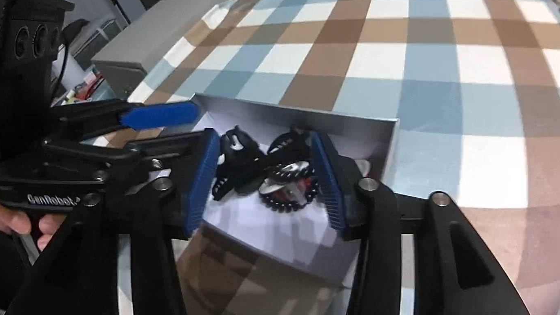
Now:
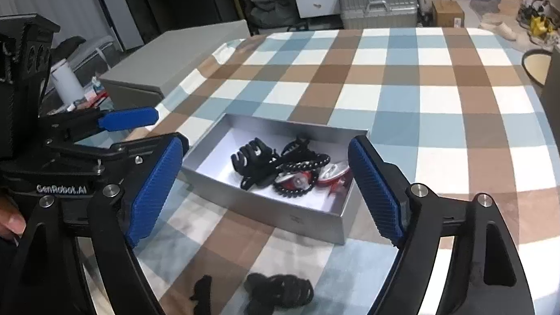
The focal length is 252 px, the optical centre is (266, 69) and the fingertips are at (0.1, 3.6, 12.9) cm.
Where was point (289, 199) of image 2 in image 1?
[281, 213]
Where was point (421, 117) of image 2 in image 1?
[463, 90]
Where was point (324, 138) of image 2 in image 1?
[328, 129]
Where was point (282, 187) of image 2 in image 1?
[270, 198]
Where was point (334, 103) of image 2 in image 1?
[346, 70]
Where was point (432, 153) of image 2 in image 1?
[481, 145]
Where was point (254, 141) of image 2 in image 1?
[232, 132]
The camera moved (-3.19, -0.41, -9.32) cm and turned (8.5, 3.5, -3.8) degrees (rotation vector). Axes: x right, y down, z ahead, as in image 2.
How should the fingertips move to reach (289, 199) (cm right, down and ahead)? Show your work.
Match in image 1: (281, 213)
Lens distortion: large, but it mostly cancels out here
With the camera's turn undone = (281, 213) rotated by (-8.5, -3.5, 3.8) degrees = (254, 268)
Shift in y = 268 - 199 = 69 px
Pixels from centre = 268 - 69 = 199 px
Depth = (focal length × move down - pixels from centre × move ahead) / shift = (252 × (-0.41) - 199 × (-9.32)) / 69 = (-103.32 - (-1854.68)) / 69 = 1751.36 / 69 = 25.4 cm
Right of the camera ≈ 2.5 cm
Down from the camera ≈ 14.4 cm
Offset = (right, down, depth) - fingertips = (2.5, 14.4, 25.4) - (0.1, 3.6, 12.9) = (2.4, 10.8, 12.5) cm
Would closing now pinch that exact spot? no
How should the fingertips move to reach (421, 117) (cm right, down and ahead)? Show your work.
Match in image 1: (463, 90)
Lens distortion: too large to triangulate
Depth by eye ≈ 28.6 cm
Right of the camera ≈ 20.6 cm
Down from the camera ≈ 6.4 cm
Offset = (right, down, depth) - fingertips = (20.6, 6.4, 28.6) - (0.1, 3.6, 12.9) = (20.5, 2.8, 15.7) cm
Would closing now pinch that exact spot? no
